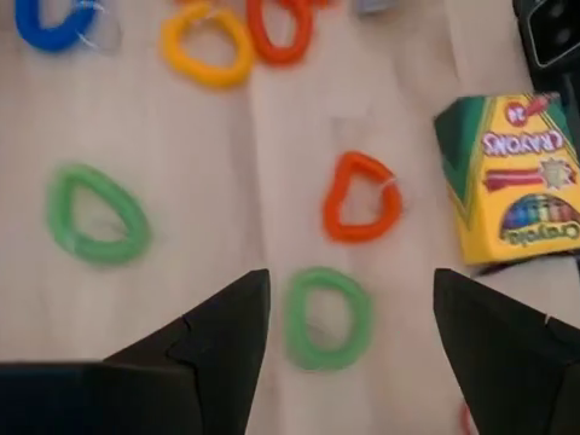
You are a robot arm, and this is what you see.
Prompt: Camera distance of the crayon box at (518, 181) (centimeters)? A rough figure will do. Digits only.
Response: 21

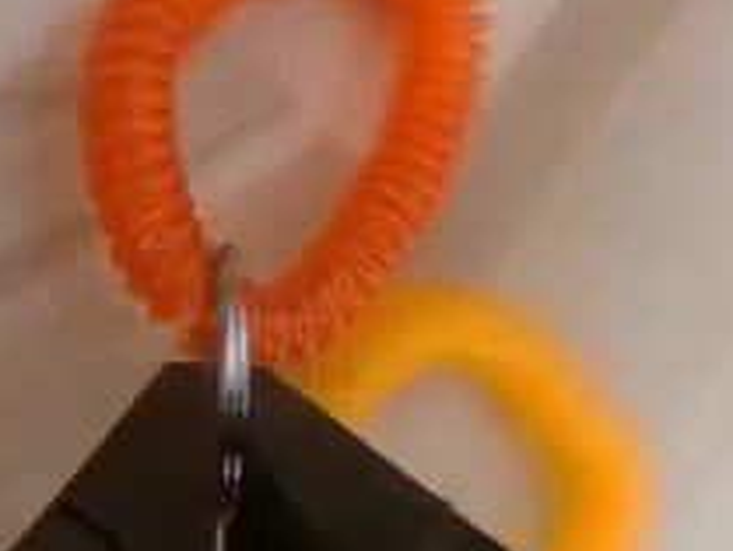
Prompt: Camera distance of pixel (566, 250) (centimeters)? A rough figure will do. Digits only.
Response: 15

